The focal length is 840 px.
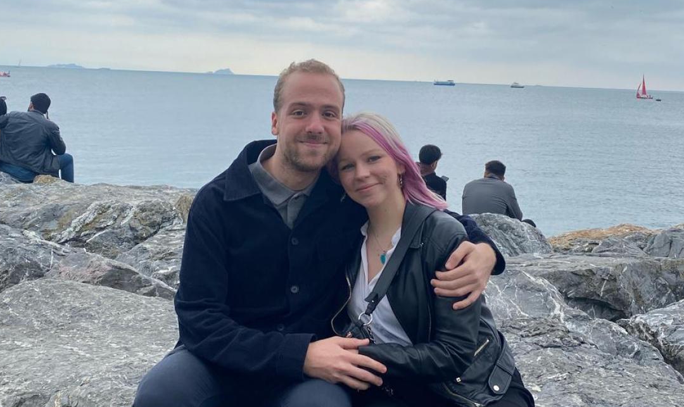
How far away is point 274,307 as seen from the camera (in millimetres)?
3645

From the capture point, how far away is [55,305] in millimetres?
5697

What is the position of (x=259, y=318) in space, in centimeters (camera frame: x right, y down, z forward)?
(-35, 50, 365)

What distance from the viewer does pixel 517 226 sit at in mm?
10092

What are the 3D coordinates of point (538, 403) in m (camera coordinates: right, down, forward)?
(0.99, 1.01, 4.24)

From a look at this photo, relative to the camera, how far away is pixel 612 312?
25.1ft

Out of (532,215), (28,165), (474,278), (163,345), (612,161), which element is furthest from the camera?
(612,161)

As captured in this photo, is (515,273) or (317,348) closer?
(317,348)

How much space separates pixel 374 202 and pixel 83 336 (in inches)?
99.0

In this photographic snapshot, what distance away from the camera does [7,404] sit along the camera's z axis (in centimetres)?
435

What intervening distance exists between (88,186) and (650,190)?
2754cm

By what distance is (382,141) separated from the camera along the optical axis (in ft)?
11.9

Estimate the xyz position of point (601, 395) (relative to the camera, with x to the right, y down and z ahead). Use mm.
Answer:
(1314, 976, 4272)

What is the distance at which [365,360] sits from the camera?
335cm

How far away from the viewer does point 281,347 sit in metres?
3.40

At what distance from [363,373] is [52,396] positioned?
1.84m

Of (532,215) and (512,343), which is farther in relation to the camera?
(532,215)

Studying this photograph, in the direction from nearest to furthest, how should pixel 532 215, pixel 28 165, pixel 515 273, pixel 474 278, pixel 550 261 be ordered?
pixel 474 278 → pixel 515 273 → pixel 550 261 → pixel 28 165 → pixel 532 215

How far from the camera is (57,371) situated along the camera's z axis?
14.9ft

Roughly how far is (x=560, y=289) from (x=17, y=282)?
14.9 ft

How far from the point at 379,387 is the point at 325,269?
21.6 inches

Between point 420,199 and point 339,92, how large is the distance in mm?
593

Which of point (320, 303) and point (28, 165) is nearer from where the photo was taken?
point (320, 303)
